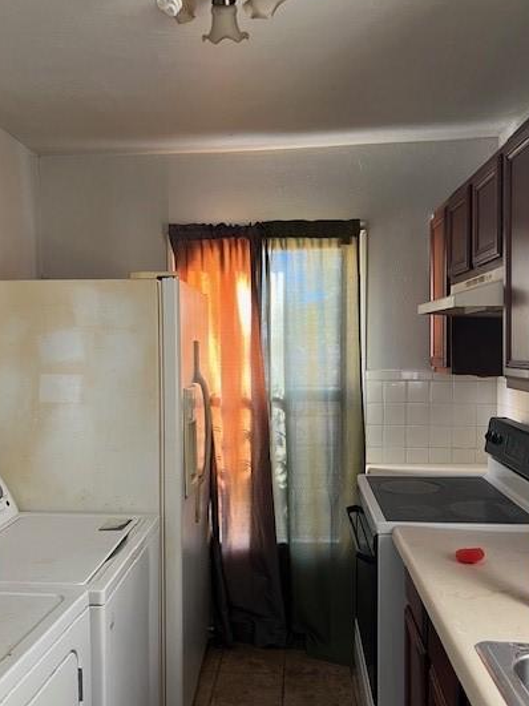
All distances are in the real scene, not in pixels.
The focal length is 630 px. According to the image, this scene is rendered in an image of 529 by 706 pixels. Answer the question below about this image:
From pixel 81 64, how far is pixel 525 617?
2076mm

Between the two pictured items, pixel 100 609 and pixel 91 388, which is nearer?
pixel 100 609

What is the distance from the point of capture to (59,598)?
1478mm

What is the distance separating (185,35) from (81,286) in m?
0.88

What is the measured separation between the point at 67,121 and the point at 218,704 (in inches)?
98.9

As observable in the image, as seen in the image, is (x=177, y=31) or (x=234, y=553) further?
(x=234, y=553)

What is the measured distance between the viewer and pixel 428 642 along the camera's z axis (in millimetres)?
1631

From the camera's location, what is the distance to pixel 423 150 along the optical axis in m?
2.98

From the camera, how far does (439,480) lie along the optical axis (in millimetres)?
2683

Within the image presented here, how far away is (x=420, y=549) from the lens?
182 centimetres

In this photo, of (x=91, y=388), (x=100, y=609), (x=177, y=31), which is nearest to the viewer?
(x=100, y=609)

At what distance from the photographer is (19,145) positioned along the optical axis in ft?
9.45

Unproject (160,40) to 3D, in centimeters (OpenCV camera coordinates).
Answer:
(-32, -96, 194)

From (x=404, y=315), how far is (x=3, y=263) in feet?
6.03

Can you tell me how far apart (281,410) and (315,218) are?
927mm

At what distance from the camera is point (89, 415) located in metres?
2.21

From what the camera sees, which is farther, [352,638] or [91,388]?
[352,638]

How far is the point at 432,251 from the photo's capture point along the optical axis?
2865 millimetres

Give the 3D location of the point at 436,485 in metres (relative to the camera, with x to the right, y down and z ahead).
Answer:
(0.71, 0.55, 2.59)

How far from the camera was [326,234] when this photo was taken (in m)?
2.93

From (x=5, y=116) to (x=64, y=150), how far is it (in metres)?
0.47

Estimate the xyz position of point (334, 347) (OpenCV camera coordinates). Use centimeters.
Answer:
(32, -2, 293)

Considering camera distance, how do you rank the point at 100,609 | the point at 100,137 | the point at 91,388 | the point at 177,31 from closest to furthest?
the point at 100,609 → the point at 177,31 → the point at 91,388 → the point at 100,137
